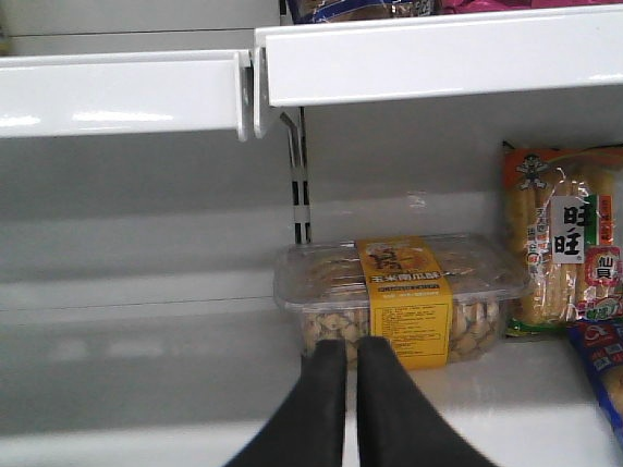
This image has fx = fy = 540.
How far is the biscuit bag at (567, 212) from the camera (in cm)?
56.2
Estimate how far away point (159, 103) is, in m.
0.221
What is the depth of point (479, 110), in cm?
57.2
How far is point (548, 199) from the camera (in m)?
0.555
